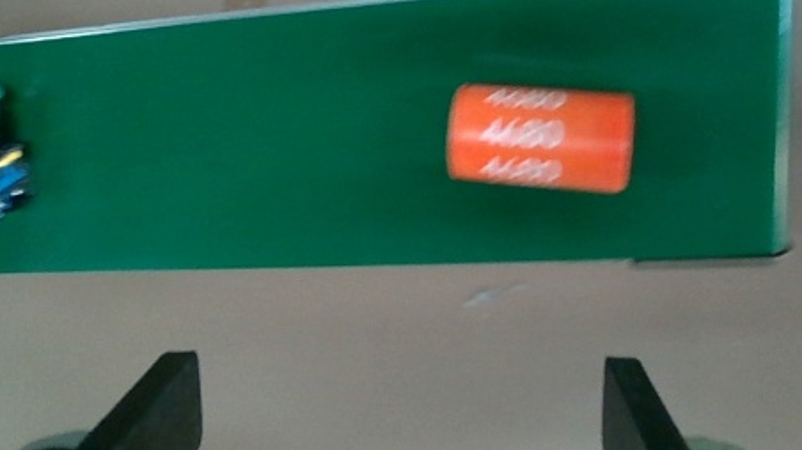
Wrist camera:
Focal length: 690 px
How wide do my fingers need to spread to hold the orange cylinder at (513,135) (centimeters)?
4.6 centimeters
Whats the length of the orange cylinder at (513,135)
I need it in centimeters.
8.4 centimeters
Report the depth value at the orange cylinder at (513,135). I need it in centimeters.
31.8 centimeters
